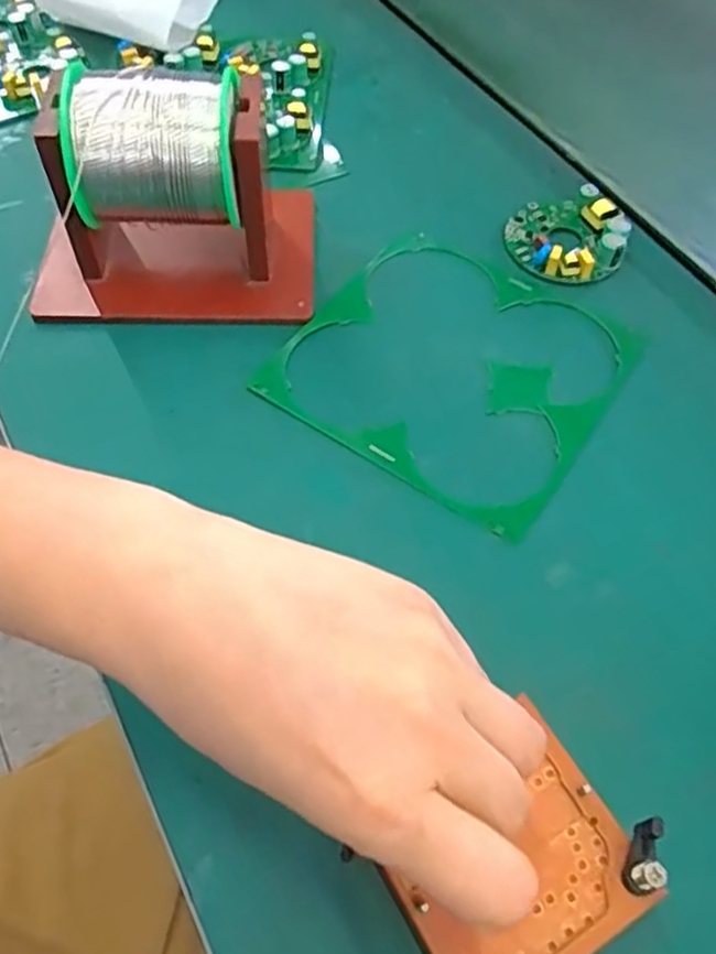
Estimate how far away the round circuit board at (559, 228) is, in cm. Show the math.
Opposite edges: (502, 231), (631, 231)
Physical size ≈ 7.1 cm
Size in pixels = 631 - 502 = 129 px
Focal length ≈ 730 px
Distance = focal length * physical size / size in pixels = 730 * 7.1 / 129 = 40.2 cm
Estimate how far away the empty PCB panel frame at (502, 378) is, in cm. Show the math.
Opposite edges: (326, 301), (582, 451)
Physical size ≈ 14.5 cm
Size in pixels = sqrt((582 - 326)^2 + (451 - 301)^2) = 297 px
Distance = focal length * physical size / size in pixels = 730 * 14.5 / 297 = 35.6 cm
